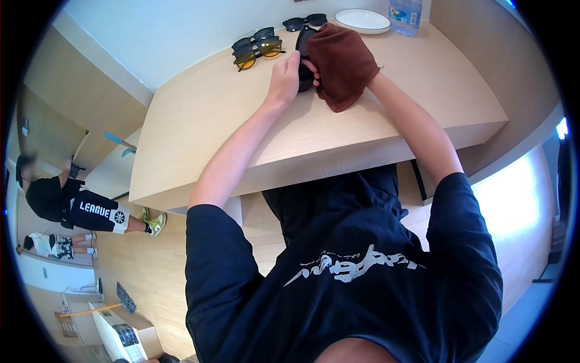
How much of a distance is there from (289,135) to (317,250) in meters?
0.217

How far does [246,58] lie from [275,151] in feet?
1.028

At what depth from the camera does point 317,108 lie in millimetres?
337

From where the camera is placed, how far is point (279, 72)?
27.6 cm

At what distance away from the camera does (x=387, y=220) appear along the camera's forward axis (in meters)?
0.373

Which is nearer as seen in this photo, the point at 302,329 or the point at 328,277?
the point at 302,329

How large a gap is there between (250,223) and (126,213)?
917 millimetres

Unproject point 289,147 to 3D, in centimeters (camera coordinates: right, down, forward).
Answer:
(0.2, -5.7, 32.3)

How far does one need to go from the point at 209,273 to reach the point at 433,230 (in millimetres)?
365

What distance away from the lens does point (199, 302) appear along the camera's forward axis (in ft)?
0.591

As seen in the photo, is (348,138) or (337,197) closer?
(348,138)

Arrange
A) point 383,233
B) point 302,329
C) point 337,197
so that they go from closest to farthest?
point 302,329 < point 383,233 < point 337,197

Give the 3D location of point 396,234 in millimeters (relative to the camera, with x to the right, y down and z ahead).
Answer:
(238, 119, 346)

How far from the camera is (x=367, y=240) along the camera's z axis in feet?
1.057

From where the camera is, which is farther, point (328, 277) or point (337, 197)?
point (337, 197)

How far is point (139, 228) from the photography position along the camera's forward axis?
117.0cm

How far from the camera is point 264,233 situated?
1093mm

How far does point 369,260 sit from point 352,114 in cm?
25.5

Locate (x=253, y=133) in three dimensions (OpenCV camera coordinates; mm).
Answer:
(-59, -79, 304)

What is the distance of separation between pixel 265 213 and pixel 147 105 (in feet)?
2.878

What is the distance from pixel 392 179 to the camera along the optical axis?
518 mm

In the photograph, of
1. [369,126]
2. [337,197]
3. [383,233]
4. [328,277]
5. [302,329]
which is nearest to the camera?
[302,329]

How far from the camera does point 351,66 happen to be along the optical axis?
0.828 feet
